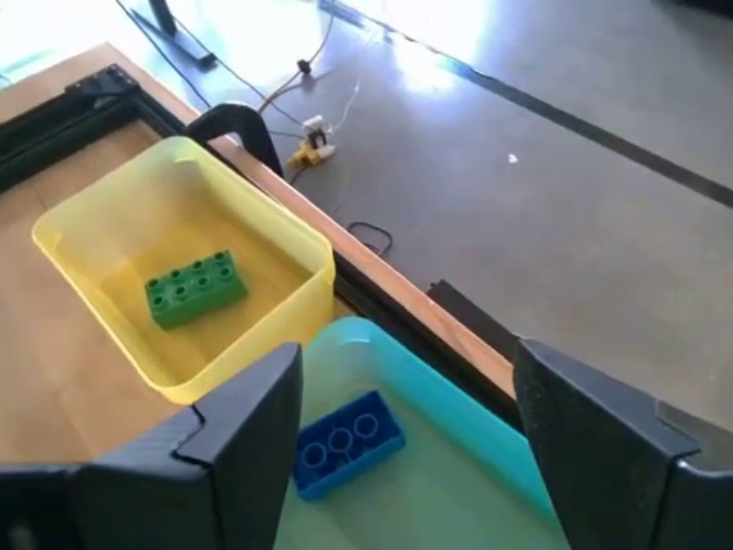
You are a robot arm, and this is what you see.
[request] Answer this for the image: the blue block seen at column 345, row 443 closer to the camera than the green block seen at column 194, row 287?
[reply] yes
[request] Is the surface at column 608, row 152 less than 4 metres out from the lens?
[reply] yes
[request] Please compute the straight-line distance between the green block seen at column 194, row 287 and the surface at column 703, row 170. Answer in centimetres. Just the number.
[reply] 176.2
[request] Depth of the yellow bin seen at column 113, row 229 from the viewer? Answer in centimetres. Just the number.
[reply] 38.0
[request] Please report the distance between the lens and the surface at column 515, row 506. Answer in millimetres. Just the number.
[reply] 265
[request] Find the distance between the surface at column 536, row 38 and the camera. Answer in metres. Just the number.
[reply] 2.125
